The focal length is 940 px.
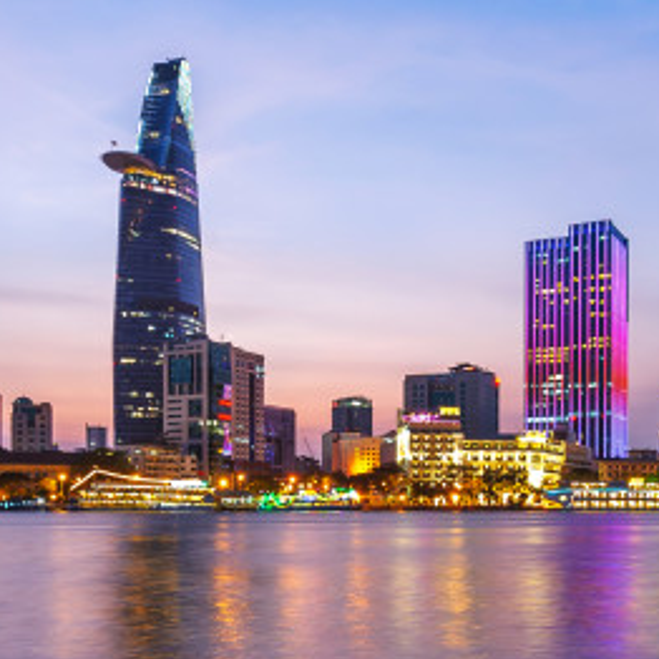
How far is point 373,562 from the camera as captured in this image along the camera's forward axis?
57.2 m

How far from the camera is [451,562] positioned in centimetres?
5761

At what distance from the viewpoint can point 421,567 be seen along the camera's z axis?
52.6 meters

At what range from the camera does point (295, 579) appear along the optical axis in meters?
43.6

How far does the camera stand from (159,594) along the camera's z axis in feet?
119

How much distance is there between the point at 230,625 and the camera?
26.7m

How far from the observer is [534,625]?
26.3 meters

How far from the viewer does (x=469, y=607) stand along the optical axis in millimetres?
31260

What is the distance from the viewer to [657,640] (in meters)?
23.4
